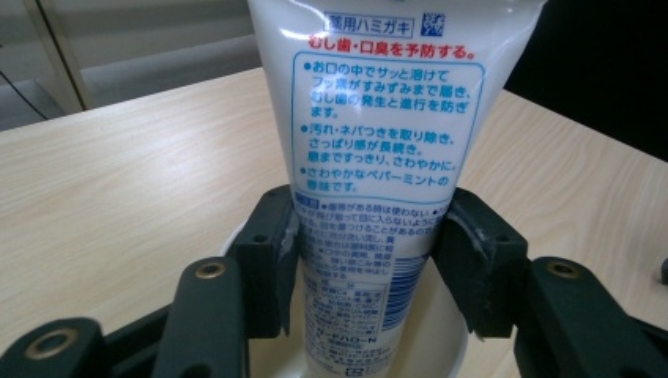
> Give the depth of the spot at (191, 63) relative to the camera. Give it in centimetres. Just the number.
183
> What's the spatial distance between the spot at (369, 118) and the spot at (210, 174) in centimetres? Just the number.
22
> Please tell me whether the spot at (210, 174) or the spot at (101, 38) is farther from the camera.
spot at (101, 38)
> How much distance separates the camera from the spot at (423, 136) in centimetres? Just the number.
7
